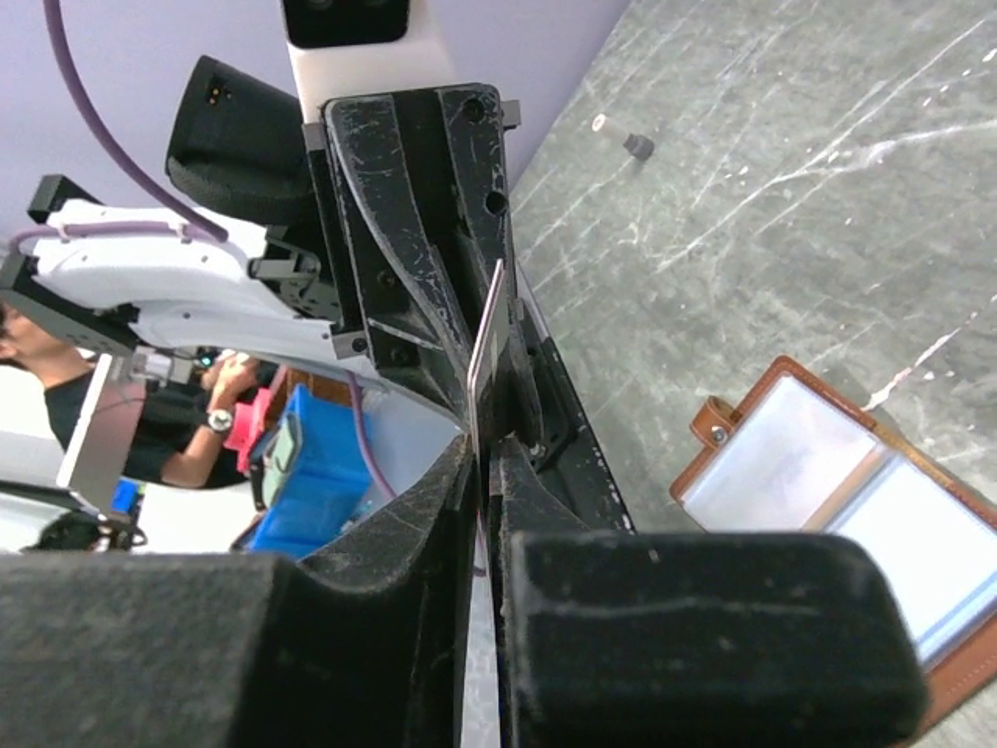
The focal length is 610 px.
[request] Could you tell me how far to the left or right the brown card holder at (968, 669) is from the fingers? Tell me briefly.
[reply] 184 millimeters to the right, more or less.
